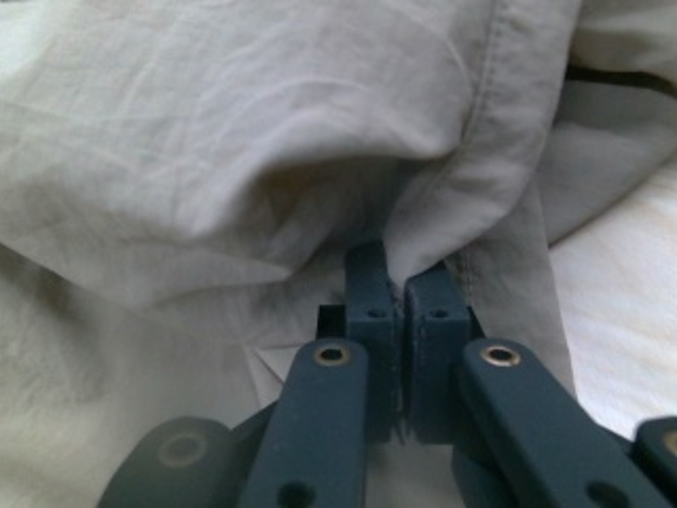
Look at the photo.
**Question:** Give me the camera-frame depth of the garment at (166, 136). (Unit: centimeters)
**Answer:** 8.4 centimeters.

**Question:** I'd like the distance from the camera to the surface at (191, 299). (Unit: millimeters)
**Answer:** 110 millimeters.

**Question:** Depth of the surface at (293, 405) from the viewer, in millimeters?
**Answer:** 62 millimeters.

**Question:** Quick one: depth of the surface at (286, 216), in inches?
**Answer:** 3.5 inches.

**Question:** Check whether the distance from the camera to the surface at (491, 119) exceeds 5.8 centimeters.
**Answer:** Yes.

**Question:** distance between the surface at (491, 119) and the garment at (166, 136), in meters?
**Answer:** 0.060 meters.

